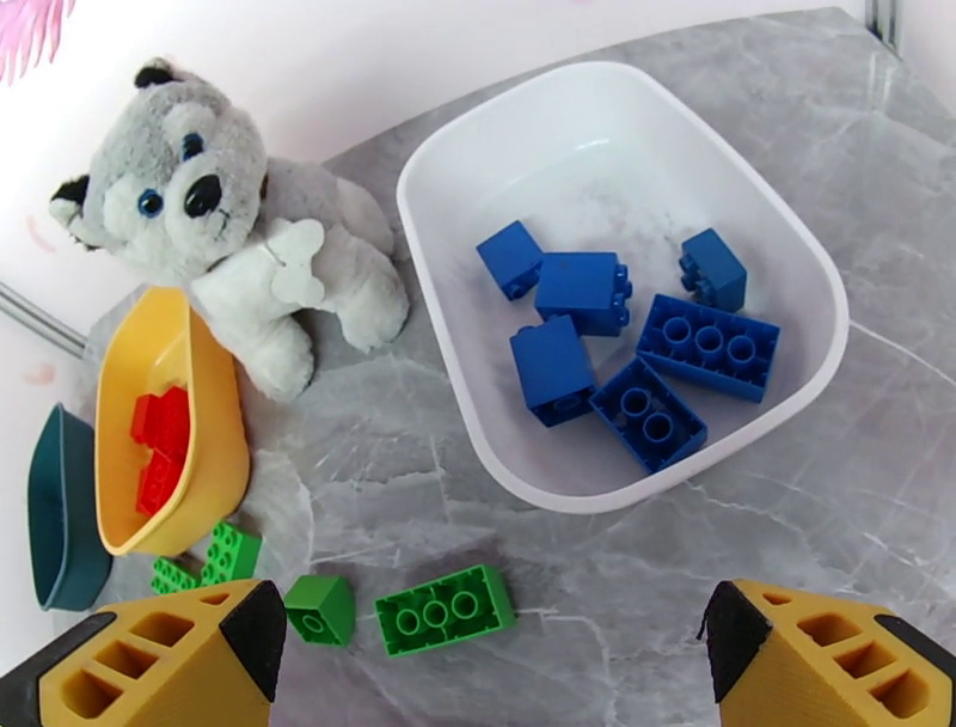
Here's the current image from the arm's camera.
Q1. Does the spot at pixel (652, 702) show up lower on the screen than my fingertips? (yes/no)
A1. Yes.

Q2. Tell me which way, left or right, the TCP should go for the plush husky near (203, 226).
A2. That's left.

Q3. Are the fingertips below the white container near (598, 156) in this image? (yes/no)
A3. Yes.

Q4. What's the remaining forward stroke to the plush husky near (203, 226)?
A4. Looks like 148 millimetres.

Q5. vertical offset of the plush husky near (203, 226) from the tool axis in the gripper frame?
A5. It's 51 millimetres up.

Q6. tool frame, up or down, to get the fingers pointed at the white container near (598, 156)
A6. Move the gripper up.

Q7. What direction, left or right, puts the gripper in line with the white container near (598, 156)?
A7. right

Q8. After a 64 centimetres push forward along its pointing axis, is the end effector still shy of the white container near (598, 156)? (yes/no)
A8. no

